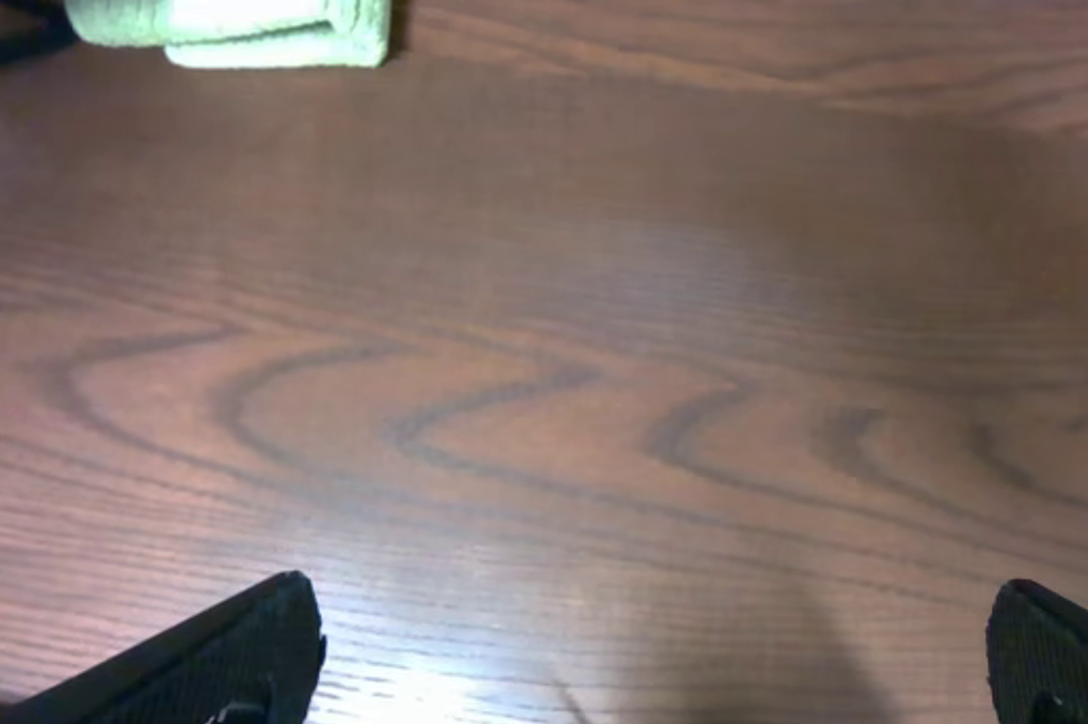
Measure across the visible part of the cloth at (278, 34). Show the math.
Physical size ≈ 16.9 cm
Edge pixels: (79, 34), (388, 34)
Apparent size = 388 - 79 = 309 px
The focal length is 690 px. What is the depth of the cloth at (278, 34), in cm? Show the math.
Distance from the camera = focal length × physical size / apparent size = 690 × 16.9 / 309 = 37.7 cm
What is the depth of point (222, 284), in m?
0.384
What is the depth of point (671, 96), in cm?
41.0
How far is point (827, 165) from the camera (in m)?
0.403
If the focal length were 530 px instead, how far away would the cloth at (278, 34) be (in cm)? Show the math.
Distance from the camera = focal length × physical size / apparent size = 530 × 16.9 / 309 = 29.0 cm
